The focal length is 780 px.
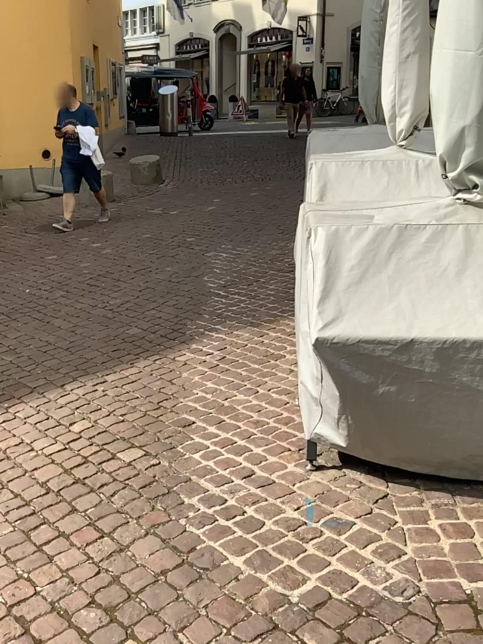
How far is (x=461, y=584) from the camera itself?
224cm

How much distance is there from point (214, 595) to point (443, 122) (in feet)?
6.19

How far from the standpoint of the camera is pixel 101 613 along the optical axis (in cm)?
221

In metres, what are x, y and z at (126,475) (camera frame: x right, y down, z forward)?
(-0.45, 0.60, 2.99)

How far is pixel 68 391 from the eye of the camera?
12.7 feet

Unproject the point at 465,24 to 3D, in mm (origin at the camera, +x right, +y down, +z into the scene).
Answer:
(788, -1051, 2843)

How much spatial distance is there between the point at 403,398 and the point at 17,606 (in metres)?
1.42

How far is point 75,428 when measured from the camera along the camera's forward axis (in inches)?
136

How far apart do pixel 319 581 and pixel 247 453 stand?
87cm

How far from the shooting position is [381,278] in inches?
107

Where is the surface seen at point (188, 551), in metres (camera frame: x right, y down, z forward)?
(-0.17, 0.75, 2.47)

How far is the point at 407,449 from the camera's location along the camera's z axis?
9.24 feet

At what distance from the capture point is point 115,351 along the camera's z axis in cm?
445

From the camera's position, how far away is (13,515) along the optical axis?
109 inches

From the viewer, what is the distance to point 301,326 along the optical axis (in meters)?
2.63
